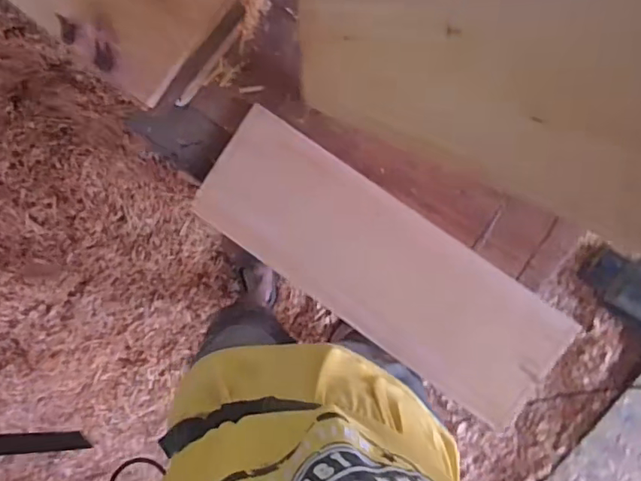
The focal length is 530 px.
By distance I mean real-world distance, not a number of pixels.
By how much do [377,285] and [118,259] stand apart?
36.73 inches

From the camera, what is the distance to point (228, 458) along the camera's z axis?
15.91 inches

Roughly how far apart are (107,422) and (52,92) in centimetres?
94.5

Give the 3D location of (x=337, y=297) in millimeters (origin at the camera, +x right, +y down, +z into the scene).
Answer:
(24, 86, 795)

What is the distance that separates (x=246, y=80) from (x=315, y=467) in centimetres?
62.3

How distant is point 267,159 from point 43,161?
34.78 inches

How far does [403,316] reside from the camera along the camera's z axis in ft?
2.571

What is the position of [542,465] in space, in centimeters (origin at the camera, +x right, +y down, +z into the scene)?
(58.5, 59.4, 142.3)

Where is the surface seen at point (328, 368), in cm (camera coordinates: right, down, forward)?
(0.8, 13.8, 56.9)

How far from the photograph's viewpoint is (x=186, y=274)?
1488 mm

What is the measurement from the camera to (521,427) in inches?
57.85

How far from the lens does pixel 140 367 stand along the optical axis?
1.493 meters

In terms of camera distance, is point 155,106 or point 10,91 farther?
point 10,91

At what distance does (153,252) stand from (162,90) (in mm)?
831

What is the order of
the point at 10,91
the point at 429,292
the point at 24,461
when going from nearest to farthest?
the point at 429,292
the point at 10,91
the point at 24,461

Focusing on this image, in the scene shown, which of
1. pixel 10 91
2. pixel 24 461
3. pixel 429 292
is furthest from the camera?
pixel 24 461

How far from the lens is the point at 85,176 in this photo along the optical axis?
1387 millimetres

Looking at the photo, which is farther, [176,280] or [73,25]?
[176,280]

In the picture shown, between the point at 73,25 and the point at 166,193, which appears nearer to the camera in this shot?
the point at 73,25

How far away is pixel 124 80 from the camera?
2.224 feet

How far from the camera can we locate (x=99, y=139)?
4.468ft

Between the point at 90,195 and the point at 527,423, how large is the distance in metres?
1.341

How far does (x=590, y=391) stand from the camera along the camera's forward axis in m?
1.427
